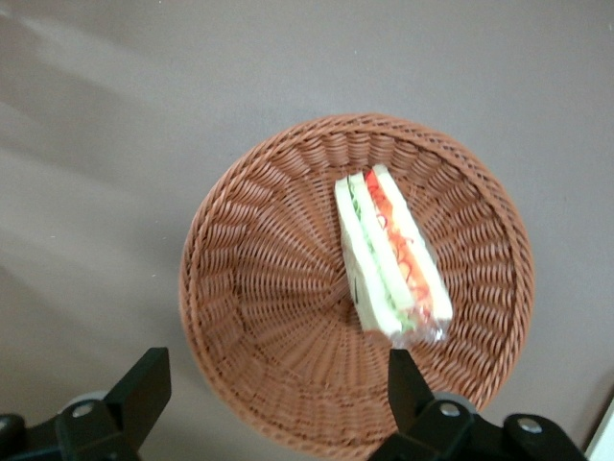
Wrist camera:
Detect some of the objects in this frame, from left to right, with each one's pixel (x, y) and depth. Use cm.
1. brown wicker basket: [270, 320]; 35.2 cm
2. wrapped sandwich: [397, 289]; 24.0 cm

